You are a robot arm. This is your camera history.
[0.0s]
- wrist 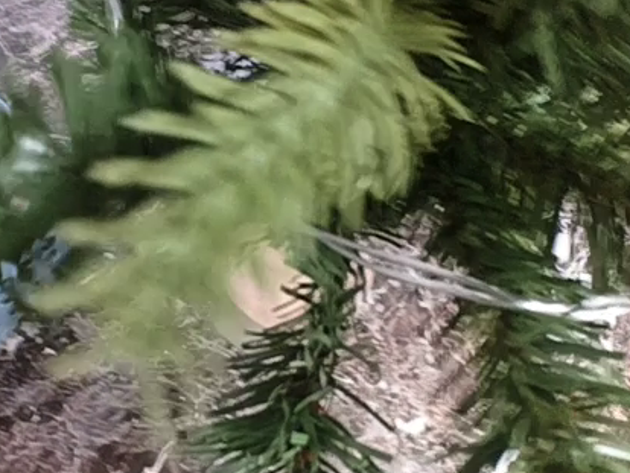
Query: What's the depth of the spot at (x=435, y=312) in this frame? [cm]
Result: 31.9
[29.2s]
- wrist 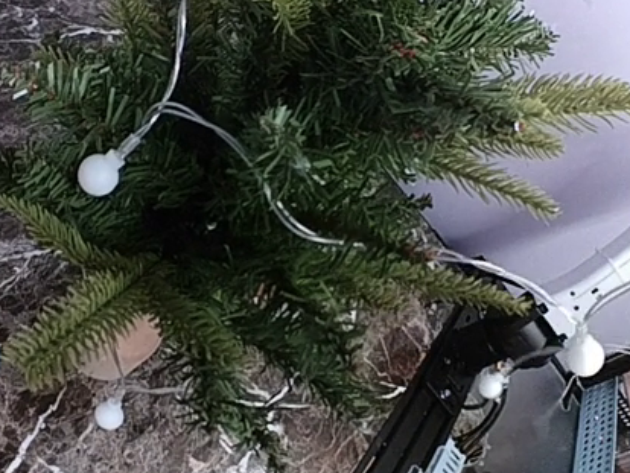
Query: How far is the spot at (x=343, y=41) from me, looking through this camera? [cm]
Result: 15.0
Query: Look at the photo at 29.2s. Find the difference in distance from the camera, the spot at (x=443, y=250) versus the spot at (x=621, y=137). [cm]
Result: 13.5
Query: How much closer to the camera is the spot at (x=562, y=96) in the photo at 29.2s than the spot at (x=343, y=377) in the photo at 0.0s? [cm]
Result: 12.5
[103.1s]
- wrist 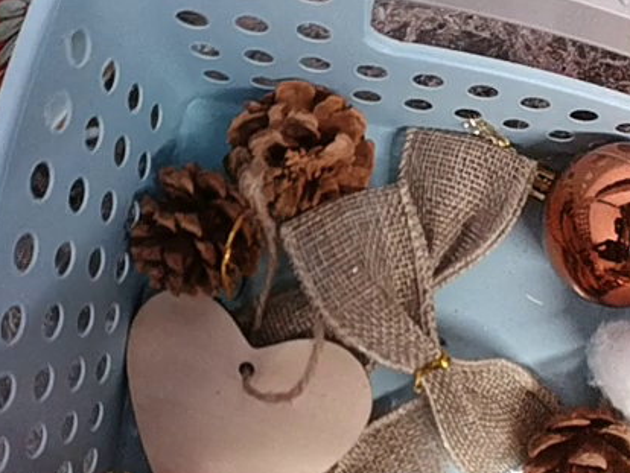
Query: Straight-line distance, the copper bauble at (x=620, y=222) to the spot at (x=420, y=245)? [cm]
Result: 5.6
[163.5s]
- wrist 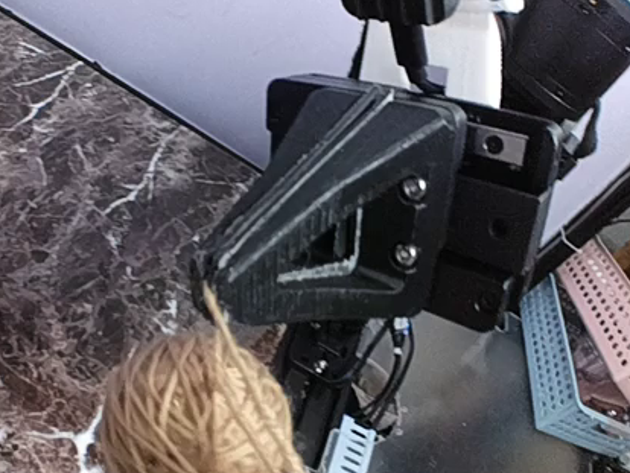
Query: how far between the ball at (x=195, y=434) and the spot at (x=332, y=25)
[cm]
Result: 58.2
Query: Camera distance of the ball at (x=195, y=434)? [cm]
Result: 11.8
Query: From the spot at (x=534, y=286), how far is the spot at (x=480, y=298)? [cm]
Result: 63.4
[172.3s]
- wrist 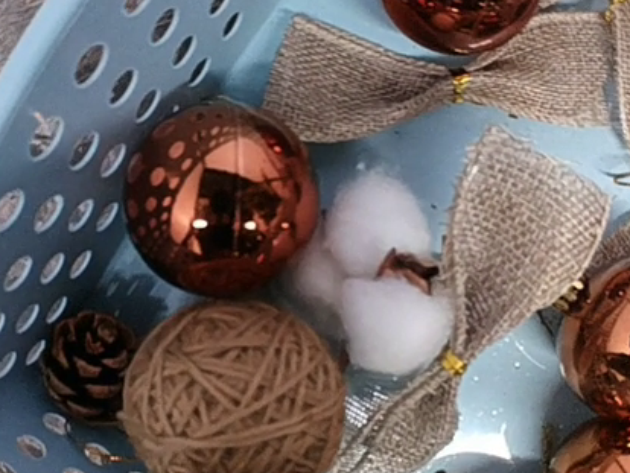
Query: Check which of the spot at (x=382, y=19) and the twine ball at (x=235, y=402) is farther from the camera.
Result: spot at (x=382, y=19)
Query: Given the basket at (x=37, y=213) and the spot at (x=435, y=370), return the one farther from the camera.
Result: spot at (x=435, y=370)
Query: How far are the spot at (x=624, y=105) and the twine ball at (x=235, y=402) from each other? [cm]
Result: 14.3
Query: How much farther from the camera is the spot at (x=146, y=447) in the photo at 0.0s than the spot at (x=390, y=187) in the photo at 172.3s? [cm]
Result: 10.9
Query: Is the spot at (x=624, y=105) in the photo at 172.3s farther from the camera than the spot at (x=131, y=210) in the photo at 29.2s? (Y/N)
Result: N
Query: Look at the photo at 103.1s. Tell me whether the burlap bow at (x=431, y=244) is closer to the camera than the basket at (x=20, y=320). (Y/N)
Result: N
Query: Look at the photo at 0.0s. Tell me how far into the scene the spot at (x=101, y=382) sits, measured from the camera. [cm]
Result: 24.0
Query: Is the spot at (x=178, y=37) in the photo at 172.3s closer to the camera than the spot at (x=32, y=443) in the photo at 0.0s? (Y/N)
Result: Y
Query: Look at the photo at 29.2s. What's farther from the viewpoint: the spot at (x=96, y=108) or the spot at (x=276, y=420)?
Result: spot at (x=276, y=420)
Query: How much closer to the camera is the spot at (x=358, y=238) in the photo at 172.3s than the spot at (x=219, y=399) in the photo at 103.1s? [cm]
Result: 2.8
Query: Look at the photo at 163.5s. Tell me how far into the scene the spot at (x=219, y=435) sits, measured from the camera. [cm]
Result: 11.8
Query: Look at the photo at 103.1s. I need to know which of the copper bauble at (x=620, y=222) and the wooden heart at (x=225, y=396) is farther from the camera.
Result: wooden heart
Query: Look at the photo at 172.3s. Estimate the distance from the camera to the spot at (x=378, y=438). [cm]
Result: 13.1
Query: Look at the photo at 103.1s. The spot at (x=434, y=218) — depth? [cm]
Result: 14.8
